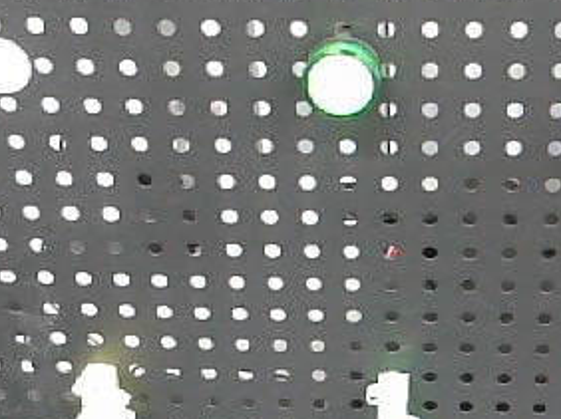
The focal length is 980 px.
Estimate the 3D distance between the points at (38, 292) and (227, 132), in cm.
11.8
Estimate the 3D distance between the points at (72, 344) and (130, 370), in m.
0.027
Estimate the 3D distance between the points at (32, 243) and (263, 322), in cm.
9.9
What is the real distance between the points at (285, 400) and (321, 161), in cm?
11.9
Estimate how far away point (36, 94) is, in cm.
36.8
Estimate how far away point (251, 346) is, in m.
0.415
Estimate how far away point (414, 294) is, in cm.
40.1
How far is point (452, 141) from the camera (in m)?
0.369
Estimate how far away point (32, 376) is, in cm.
43.2
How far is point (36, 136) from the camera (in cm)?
37.5
